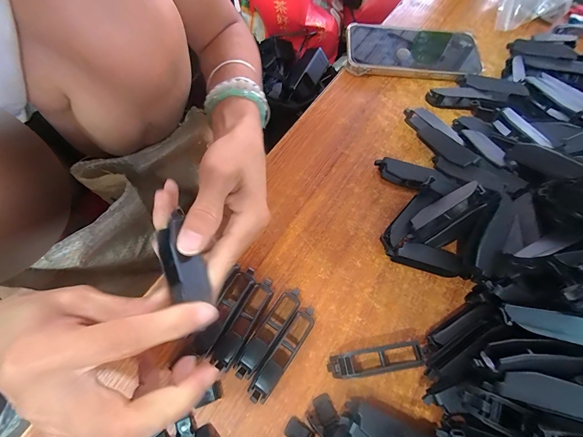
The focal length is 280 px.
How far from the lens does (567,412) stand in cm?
16.1

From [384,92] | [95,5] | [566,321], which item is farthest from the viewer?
[384,92]

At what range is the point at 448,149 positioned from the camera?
0.283m

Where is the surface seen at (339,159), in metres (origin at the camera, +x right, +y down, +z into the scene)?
(0.052, -0.064, 0.300)

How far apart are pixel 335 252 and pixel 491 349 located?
13.3 cm

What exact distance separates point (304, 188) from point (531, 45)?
1.181ft

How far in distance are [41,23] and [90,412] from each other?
205 millimetres

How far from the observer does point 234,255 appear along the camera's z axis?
17.8 cm

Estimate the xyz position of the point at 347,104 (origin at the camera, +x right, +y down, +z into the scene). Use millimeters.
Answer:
(65, -134, 327)

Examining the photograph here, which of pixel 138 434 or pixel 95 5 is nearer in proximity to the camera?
pixel 138 434

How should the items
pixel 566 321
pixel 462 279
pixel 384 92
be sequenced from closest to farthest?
pixel 566 321, pixel 462 279, pixel 384 92

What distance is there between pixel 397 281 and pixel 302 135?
18.0 centimetres

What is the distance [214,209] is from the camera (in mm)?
170

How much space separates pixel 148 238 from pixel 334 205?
27.4 centimetres

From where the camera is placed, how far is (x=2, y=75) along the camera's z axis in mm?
173

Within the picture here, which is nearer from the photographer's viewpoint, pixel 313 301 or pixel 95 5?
pixel 95 5

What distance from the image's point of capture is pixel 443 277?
256 mm

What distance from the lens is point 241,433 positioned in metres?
0.203

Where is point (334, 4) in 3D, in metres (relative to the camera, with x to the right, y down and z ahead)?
(0.112, -0.553, 0.722)

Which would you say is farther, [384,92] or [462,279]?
[384,92]

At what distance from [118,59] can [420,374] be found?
1.038ft

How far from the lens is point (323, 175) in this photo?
291 millimetres

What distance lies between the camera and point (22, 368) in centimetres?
11.8
